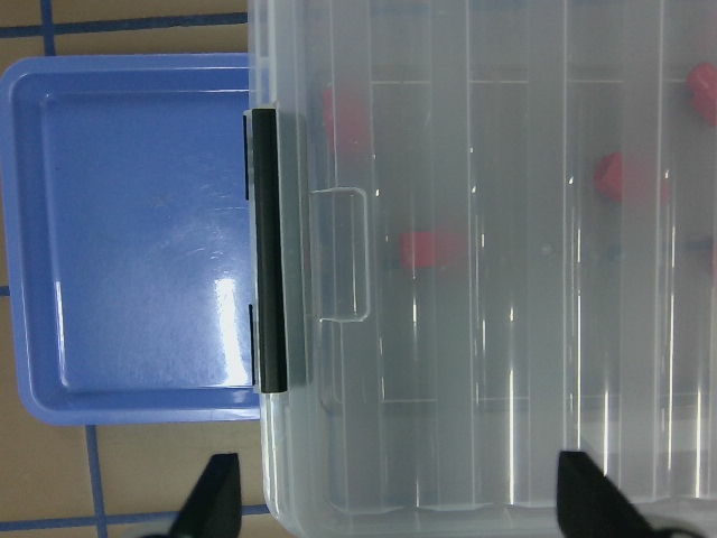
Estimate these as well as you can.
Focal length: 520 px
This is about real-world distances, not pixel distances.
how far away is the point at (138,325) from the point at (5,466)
19.6 centimeters

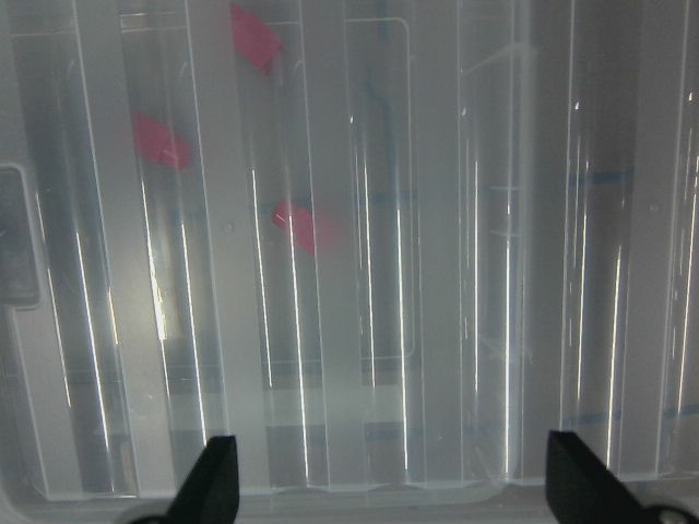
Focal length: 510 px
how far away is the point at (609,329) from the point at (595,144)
10.9 centimeters

